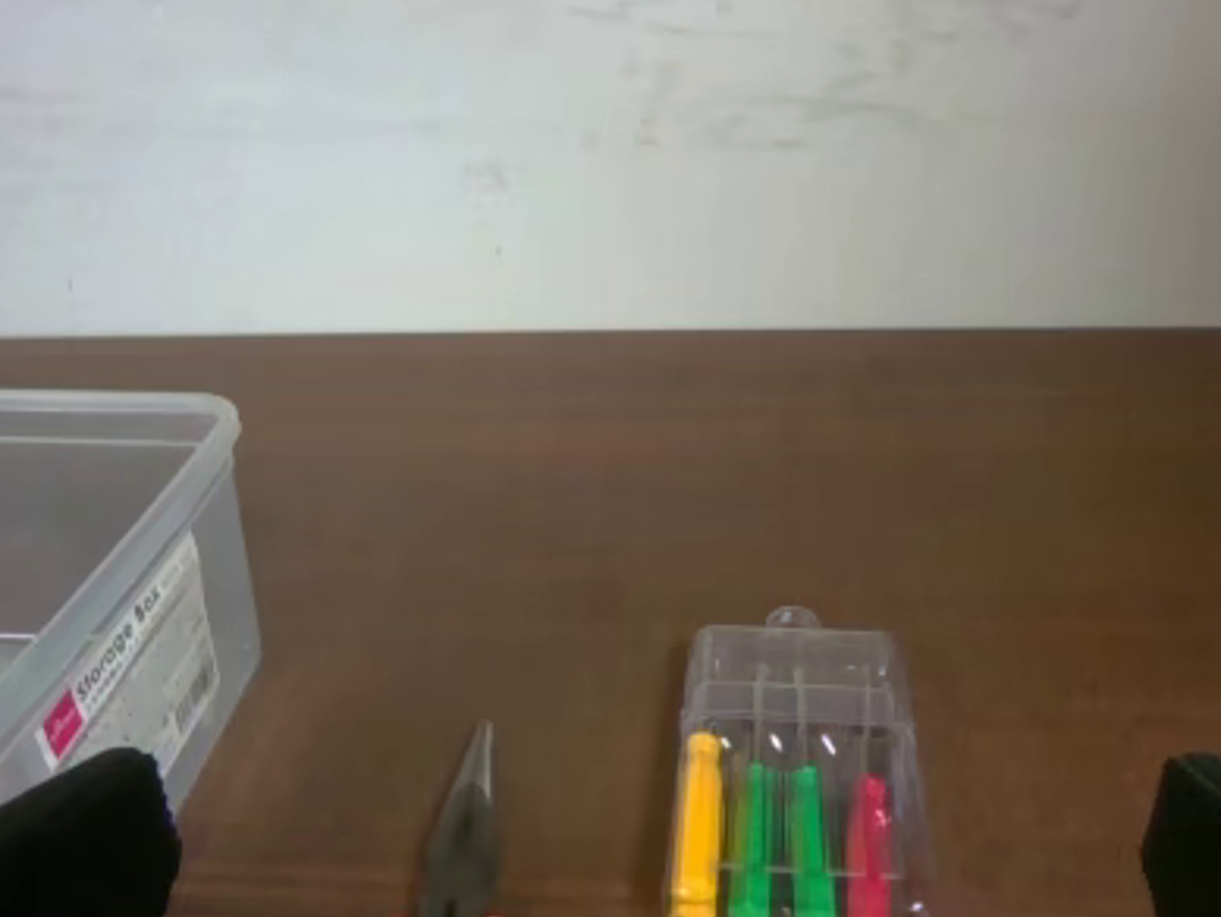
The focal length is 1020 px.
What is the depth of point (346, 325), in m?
0.633
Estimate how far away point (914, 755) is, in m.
0.327
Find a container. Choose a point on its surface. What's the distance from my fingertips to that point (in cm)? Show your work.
Where the fingertips would meet: at (654, 803), depth ≈ 9.5 cm
Container: at (801, 827), depth ≈ 30.0 cm
Ahead = object depth - fingertip depth = 30.0 - 9.5 = 20.5 cm
Right of the fingertips ≈ 4.3 cm
Down from the fingertips ≈ 8.3 cm
Distance = √(ahead² + right² + down²) = √(20.5² + 4.3² + 8.3²) = 22.5 cm
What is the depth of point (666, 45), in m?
0.550
